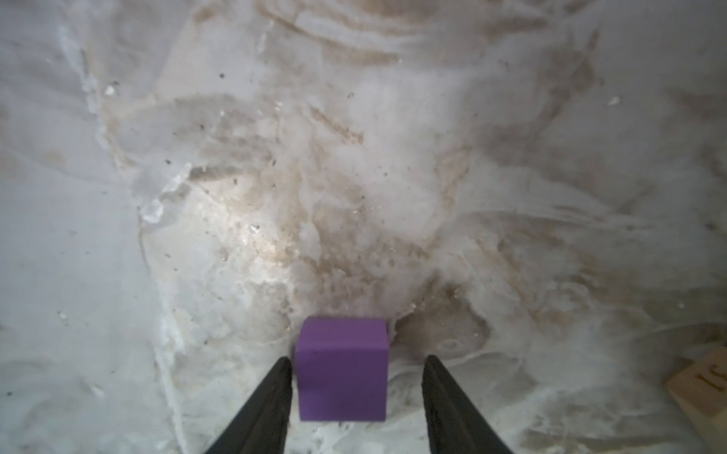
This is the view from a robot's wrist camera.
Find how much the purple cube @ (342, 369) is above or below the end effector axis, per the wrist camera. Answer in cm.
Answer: 0.8 up
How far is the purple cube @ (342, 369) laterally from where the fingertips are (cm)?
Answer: 0.4 to the left
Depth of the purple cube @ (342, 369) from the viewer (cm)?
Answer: 8.6
